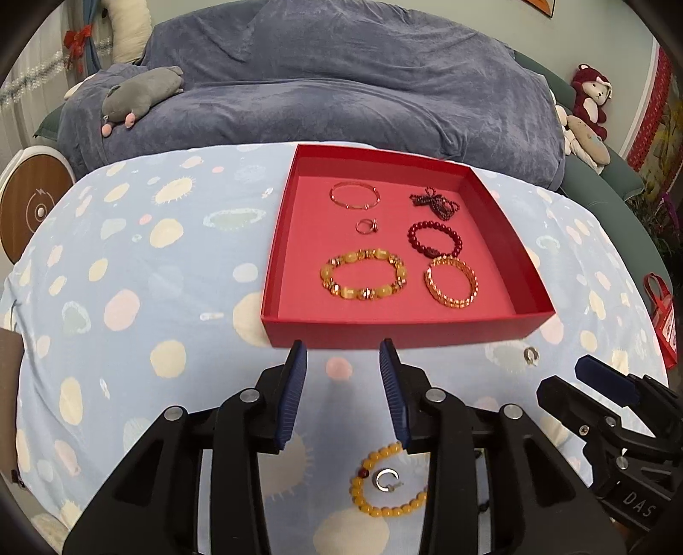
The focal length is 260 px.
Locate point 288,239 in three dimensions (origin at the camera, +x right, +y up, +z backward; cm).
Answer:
(-5.4, 3.8, -26.0)

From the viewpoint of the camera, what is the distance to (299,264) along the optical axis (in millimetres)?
242

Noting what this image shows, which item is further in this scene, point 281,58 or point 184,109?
point 281,58

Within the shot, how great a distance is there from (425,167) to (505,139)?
2.640 feet

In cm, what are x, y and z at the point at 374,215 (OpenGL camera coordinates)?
(3.7, 7.2, -29.7)

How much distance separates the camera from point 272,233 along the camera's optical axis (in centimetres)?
26.5

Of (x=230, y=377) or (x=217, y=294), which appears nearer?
(x=230, y=377)

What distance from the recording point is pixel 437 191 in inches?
13.68

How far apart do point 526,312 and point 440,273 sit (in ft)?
0.33

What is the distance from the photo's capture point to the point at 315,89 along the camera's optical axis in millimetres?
764

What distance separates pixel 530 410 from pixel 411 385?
0.19m

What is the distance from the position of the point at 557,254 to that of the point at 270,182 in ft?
1.44

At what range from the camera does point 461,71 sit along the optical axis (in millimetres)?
873

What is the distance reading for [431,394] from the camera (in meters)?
0.08

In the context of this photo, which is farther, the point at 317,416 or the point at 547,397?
the point at 317,416

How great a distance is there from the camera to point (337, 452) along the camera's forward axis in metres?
0.15

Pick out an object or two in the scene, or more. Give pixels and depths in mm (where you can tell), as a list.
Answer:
- red bag (664, 316)
- ring (366, 227)
- grey plush toy (140, 93)
- small silver ear cuff (387, 477): 139 mm
- yellow bead bracelet (387, 511)
- red tray (396, 330): 168 mm

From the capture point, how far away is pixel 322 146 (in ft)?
0.98
